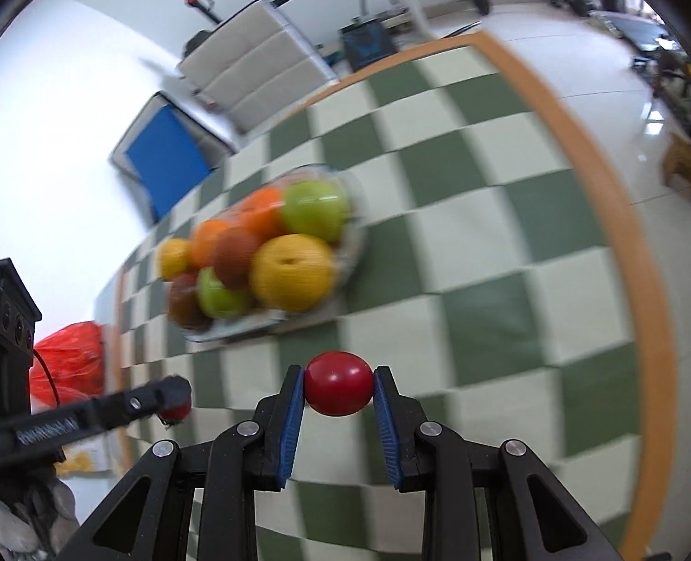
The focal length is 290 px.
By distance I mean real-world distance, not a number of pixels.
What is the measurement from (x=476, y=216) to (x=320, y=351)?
17.9 centimetres

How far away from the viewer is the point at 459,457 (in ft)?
0.218

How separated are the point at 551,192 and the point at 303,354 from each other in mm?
268

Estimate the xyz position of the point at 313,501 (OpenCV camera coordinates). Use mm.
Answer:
(-30, 210, 213)

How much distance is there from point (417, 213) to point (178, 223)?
41.8 cm

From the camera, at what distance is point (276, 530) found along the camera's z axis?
21.9cm

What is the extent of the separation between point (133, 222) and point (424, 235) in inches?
47.50

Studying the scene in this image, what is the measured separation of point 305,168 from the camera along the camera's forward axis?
0.917 feet

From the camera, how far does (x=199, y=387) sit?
12.62 inches

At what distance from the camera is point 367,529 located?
7.18 inches

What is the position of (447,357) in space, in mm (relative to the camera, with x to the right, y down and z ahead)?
(77, 57, 200)

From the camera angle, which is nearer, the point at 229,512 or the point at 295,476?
the point at 229,512

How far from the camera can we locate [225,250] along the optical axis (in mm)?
223

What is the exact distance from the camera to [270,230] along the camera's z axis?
257mm

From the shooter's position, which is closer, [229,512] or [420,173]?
[229,512]

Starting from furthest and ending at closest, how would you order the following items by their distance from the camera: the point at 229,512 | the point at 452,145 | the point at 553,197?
the point at 452,145 → the point at 553,197 → the point at 229,512

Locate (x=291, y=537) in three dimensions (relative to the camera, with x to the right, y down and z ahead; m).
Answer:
(-0.056, 0.273, 0.209)

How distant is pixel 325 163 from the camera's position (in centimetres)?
30.6

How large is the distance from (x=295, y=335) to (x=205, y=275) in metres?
0.113

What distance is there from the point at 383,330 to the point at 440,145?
18.4 cm

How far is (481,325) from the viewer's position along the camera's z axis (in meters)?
0.194

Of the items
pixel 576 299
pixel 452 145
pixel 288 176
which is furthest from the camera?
pixel 288 176
